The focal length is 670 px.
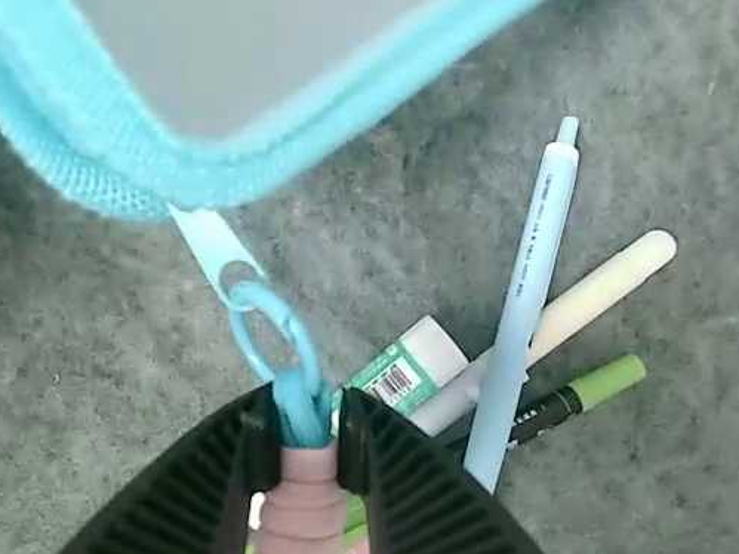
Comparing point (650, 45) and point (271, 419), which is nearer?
point (271, 419)

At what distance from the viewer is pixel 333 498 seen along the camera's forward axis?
131 mm

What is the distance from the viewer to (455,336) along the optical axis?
0.215 meters

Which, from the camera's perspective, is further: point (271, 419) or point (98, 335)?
point (98, 335)

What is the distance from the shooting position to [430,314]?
213mm

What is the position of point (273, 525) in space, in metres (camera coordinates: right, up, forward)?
(-0.019, -0.049, 0.129)

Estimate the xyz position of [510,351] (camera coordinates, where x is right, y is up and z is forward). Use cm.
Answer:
(4.3, -2.3, 20.4)

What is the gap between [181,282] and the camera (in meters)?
0.203

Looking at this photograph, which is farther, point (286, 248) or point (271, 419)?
point (286, 248)

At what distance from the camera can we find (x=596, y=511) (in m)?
0.225

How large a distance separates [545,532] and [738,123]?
0.485 feet

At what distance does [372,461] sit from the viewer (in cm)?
11.4

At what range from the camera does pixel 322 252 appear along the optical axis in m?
0.207

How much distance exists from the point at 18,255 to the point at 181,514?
0.440 ft

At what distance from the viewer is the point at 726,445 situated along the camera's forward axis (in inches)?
9.00

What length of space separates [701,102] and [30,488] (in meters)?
0.243

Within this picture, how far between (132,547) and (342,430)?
4.9 centimetres

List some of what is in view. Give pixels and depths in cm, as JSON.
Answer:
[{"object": "pink bead", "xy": [295, 522], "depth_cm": 12.8}, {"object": "eraser", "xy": [400, 374], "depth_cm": 20.7}, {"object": "blue pen", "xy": [525, 308], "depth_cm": 20.5}, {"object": "green pen", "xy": [587, 391], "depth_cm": 21.5}, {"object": "cream pen", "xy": [590, 295], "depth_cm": 21.1}]
